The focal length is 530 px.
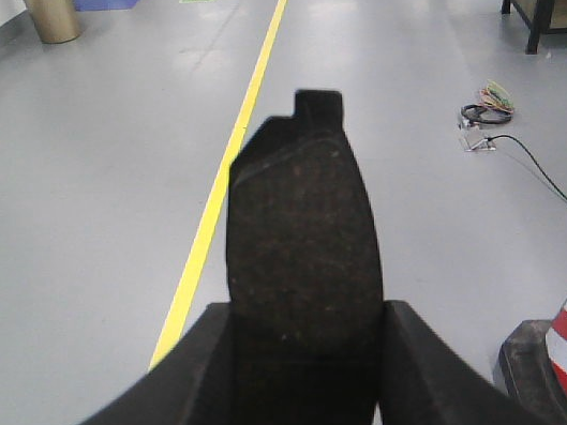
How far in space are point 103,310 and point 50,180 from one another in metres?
0.80

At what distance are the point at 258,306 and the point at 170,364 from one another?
0.03 metres

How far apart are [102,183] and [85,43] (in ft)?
5.44

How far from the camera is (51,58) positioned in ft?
10.29

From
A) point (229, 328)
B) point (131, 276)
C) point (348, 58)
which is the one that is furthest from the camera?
point (348, 58)

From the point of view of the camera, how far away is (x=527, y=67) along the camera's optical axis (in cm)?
247.6

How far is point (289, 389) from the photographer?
0.398ft

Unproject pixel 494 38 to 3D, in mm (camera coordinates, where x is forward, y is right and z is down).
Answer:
(2779, 1126, -933)

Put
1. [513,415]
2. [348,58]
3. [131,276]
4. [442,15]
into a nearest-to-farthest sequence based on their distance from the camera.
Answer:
[513,415], [131,276], [348,58], [442,15]

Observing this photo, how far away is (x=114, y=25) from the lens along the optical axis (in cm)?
352.0

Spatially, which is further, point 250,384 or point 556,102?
point 556,102

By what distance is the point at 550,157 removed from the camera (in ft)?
6.19

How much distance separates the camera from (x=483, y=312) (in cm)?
137.4

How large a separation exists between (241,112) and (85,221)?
857mm

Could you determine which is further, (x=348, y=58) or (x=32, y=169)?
(x=348, y=58)

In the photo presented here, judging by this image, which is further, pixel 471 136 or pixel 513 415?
pixel 471 136

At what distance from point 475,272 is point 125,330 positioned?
978 millimetres

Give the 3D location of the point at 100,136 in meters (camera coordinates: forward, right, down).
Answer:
(2.324, -0.787, -0.329)

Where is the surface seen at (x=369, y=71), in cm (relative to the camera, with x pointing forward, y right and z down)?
(260.0, 42.6, -70.2)

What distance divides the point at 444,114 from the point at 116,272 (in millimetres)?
1448

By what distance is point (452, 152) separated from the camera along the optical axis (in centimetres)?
197.4

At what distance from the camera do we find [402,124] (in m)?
2.17

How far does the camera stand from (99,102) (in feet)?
8.53
